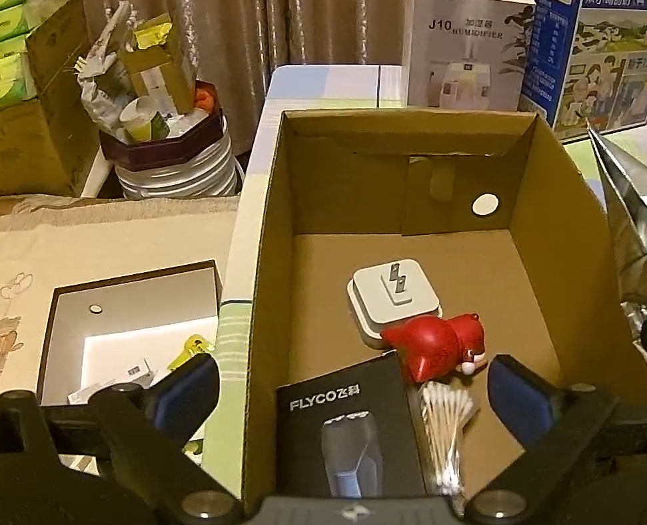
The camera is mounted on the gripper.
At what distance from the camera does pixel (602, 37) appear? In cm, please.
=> 46.0
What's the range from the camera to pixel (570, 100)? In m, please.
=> 0.511
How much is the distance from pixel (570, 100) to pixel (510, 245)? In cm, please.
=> 22.2
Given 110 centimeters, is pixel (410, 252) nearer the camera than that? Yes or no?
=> Yes
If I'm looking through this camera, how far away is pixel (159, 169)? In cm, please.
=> 105.7
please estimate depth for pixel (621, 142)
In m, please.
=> 0.569
